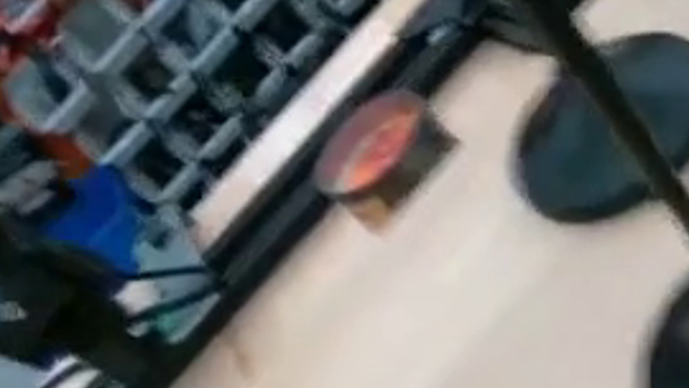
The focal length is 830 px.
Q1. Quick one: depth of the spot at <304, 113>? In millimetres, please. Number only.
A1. 776

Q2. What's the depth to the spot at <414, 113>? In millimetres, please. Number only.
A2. 475

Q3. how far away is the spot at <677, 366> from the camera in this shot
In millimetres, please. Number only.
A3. 177

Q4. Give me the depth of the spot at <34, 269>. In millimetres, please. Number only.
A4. 575

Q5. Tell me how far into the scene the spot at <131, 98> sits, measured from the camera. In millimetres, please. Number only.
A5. 2240

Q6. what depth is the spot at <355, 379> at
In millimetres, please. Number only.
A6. 270

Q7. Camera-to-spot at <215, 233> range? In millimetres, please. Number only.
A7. 743

